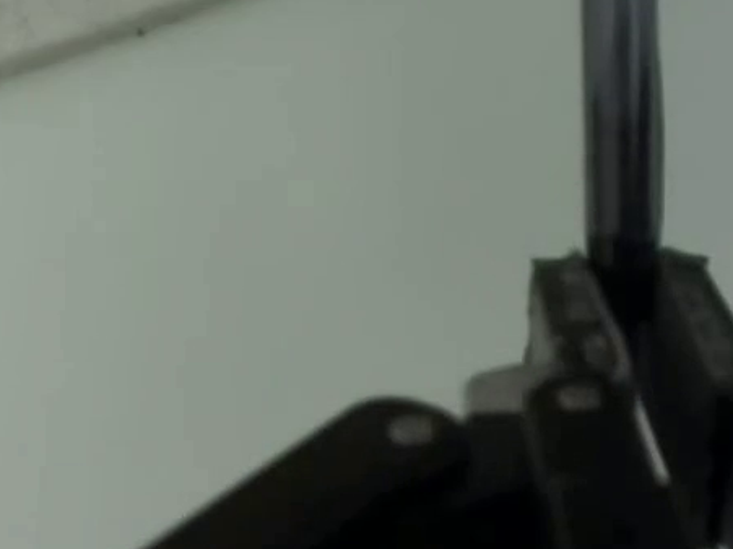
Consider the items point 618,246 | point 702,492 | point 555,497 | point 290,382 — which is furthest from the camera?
point 290,382

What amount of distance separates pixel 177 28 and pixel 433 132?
0.074m

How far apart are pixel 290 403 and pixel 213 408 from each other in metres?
0.019

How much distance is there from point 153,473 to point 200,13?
121 mm

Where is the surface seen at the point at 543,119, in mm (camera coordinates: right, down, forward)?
(47, -42, 315)

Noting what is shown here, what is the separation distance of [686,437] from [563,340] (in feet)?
0.065

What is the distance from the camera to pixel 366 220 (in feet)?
1.021

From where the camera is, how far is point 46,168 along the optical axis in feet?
1.020

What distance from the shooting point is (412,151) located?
1.028 feet

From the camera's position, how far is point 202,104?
0.314 m

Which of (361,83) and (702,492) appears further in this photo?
(361,83)

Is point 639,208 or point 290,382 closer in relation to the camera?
point 639,208

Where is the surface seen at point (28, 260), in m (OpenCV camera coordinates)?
(-0.086, -0.004, 0.308)

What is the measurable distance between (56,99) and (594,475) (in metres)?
0.237

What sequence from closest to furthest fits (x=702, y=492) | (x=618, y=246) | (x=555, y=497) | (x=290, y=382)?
(x=555, y=497)
(x=702, y=492)
(x=618, y=246)
(x=290, y=382)

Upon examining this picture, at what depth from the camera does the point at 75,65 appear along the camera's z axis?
31.4 cm

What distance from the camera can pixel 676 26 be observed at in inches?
12.55

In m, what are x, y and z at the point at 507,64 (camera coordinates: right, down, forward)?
(0.038, -0.057, 0.316)

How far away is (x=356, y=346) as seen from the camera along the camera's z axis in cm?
30.8

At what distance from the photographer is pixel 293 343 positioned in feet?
1.009

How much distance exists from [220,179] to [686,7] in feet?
0.442

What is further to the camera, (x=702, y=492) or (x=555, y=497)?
(x=702, y=492)

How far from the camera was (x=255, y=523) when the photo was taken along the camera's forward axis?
10.7 centimetres
